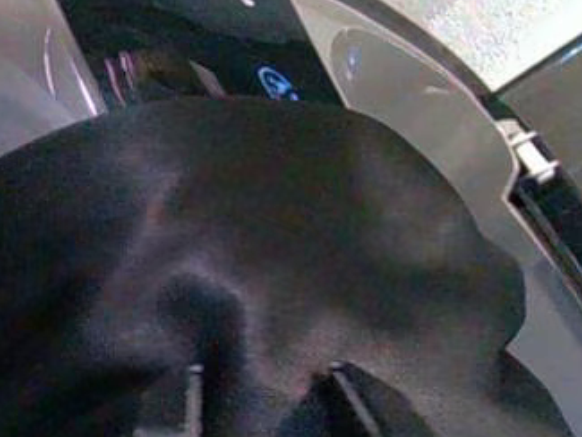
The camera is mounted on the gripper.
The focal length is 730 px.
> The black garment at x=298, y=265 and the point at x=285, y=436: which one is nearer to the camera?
The point at x=285, y=436
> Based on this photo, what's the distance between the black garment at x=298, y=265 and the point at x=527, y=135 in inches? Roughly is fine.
Approximately 14 inches
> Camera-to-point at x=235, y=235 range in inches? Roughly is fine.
Approximately 5 inches
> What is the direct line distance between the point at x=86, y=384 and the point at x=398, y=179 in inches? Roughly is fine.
Approximately 3 inches
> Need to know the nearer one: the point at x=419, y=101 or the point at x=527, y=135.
The point at x=419, y=101
